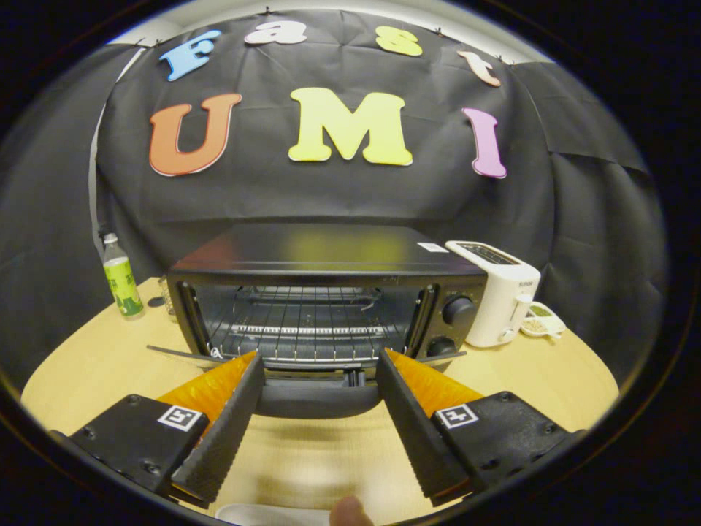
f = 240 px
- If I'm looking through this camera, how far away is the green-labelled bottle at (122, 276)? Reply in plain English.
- The depth of the green-labelled bottle at (122, 276) is 28.1cm.
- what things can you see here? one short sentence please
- there's a toaster oven, a white toaster, a bottle with a green label, a small dish and colourful letters on a black backdrop.
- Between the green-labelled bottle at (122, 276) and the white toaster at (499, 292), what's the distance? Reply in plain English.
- The direct distance between the green-labelled bottle at (122, 276) and the white toaster at (499, 292) works out to 65.9cm.
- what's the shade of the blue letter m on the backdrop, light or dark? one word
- yellow
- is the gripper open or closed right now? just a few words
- it's open
